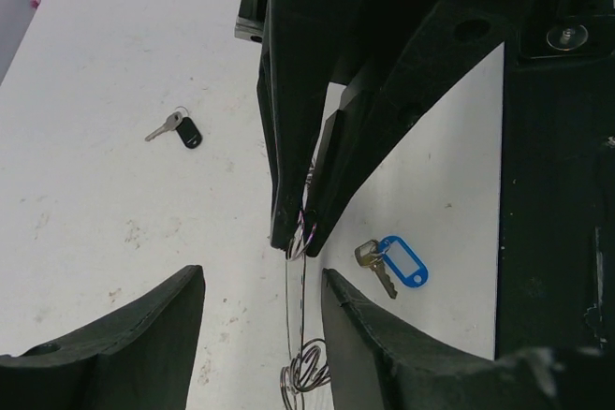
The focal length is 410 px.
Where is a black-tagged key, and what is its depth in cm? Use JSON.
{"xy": [187, 130], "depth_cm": 45.9}
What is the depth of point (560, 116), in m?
0.328
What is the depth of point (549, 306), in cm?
28.6
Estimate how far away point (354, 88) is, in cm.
14.8
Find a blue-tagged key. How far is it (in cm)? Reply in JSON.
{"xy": [402, 259], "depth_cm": 33.2}
